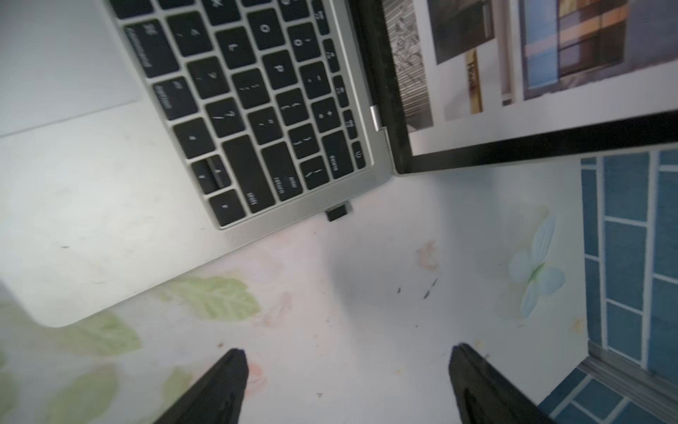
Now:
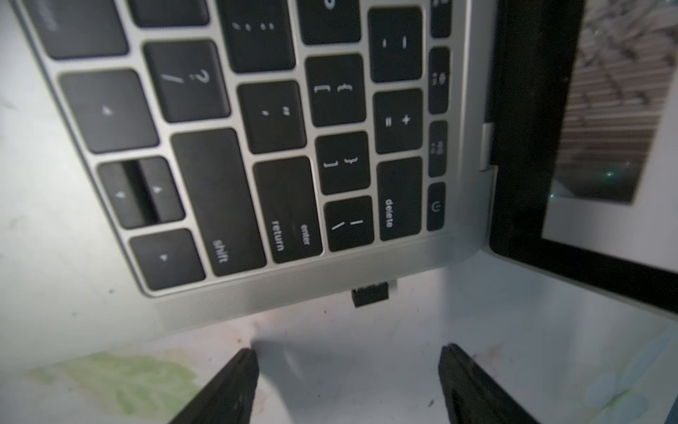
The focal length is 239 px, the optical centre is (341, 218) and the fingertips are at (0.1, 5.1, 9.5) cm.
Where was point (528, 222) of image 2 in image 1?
[405, 150]
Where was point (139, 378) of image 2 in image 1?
[216, 292]
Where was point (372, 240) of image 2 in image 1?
[328, 180]
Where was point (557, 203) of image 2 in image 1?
[412, 135]
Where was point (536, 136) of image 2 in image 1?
[393, 106]
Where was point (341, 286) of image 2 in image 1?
[318, 209]
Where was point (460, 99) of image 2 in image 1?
[354, 97]
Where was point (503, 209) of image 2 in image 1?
[394, 148]
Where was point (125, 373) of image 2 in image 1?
[207, 289]
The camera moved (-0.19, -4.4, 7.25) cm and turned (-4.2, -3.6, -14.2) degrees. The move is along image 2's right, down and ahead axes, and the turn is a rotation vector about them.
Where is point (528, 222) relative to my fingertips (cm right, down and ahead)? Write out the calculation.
Same point in image 1: (405, 150)
Lens distortion: small
With the camera's turn undone = (405, 150) rotated by (4.2, 3.6, 14.2) degrees = (441, 150)
Shift in x = 441 - 528 = -87 px
Pixels from centre = 441 - 341 = 100 px
Depth = (focal length * move right - pixels from centre * move ahead) / shift = (239 * (-0.19) - 100 * 7.25) / (-87) = (-45.41 - 725) / (-87) = -770.41 / (-87) = 8.9 cm
Right of the camera = (x - centre x) * depth / focal length = (528 - 341) * 8.9 / 239 = 7.0 cm
Down from the camera = (y - centre y) * depth / focal length = (222 - 218) * 8.9 / 239 = 0.1 cm
From the fingertips = (right, down, depth) - fingertips = (7.0, 0.1, 8.9) - (0.1, 5.1, 9.5) = (6.9, -5.0, -0.6) cm
Would closing now pinch that exact spot? no
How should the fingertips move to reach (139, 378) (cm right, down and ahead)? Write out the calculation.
Same point in image 1: (216, 292)
Lens distortion: small
With the camera's turn undone = (216, 292) rotated by (4.2, 3.6, 14.2) degrees = (225, 242)
Shift in y = 242 - 378 = -136 px
Pixels from centre = 242 - 218 = 24 px
Depth = (focal length * move down - pixels from centre * move ahead) / shift = (239 * (-4.4) - 24 * 7.25) / (-136) = (-1051.6 - 174) / (-136) = -1225.6 / (-136) = 9.0 cm
Right of the camera: about -7.7 cm
Down from the camera: about 5.6 cm
From the fingertips = (right, down, depth) - fingertips = (-7.7, 5.6, 9.0) - (0.1, 5.1, 9.5) = (-7.8, 0.5, -0.5) cm
Would closing now pinch that exact spot? no
